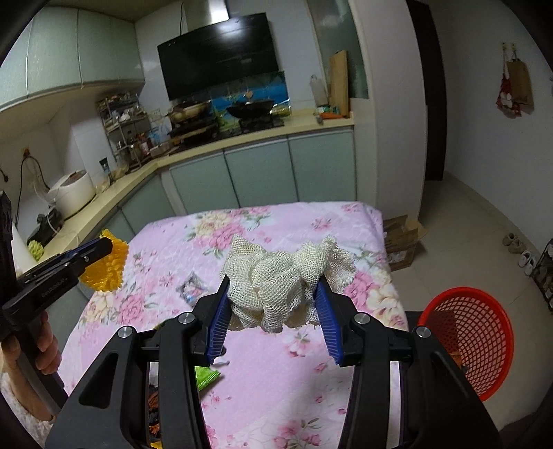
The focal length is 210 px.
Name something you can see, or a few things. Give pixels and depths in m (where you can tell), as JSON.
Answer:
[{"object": "bunched cream mesh cloth", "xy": [277, 283]}, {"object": "small crumpled foil wrapper", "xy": [192, 288], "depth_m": 0.324}]

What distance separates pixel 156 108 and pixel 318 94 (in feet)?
4.28

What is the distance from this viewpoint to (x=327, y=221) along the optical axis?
0.46 metres

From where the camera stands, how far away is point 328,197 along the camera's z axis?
1.32 meters

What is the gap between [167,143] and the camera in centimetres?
139.0

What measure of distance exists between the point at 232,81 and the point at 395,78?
1189mm

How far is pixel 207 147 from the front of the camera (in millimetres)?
1114

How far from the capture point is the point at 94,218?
0.61m

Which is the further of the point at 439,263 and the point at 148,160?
the point at 148,160

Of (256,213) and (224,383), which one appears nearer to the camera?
(224,383)

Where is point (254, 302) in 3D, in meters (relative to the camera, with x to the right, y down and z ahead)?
(-0.009, 0.034, 0.093)

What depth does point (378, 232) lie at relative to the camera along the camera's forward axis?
0.46m

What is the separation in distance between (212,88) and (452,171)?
2.51 m

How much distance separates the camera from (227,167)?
118.6 cm

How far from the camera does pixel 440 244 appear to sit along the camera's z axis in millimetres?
1135

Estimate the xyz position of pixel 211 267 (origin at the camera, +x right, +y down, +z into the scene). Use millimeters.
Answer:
(-126, 81, 409)

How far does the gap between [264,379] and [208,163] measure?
3.804ft

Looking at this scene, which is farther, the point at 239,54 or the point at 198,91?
the point at 198,91
